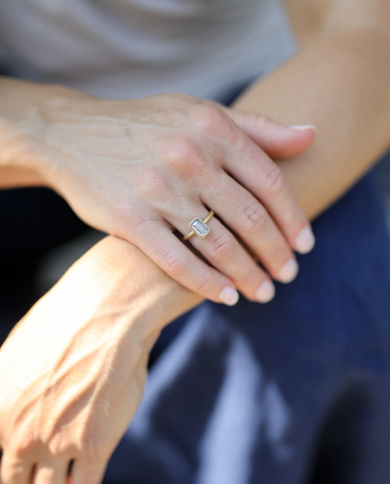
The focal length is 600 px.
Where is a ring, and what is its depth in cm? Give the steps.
Pixel: (199, 227)
Edges: (186, 240), (213, 212)
Size in pixels = √((213 − 186)² + (240 − 212)²) = 39 px
True size ≈ 1.9 cm
Distance = focal length × true size / size in pixels = 600 × 1.9 / 39 = 29.2 cm
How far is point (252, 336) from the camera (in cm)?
33.6
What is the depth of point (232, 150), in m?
0.29
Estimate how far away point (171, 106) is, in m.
0.30
